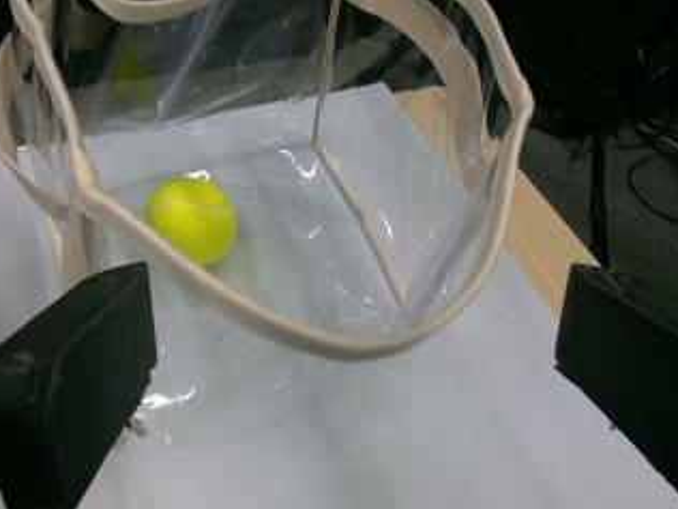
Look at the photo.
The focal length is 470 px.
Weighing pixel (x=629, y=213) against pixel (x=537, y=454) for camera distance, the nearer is pixel (x=537, y=454).
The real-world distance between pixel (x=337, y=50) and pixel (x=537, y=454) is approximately 32.5 cm.
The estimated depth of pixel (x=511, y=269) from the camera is 40.9 cm.
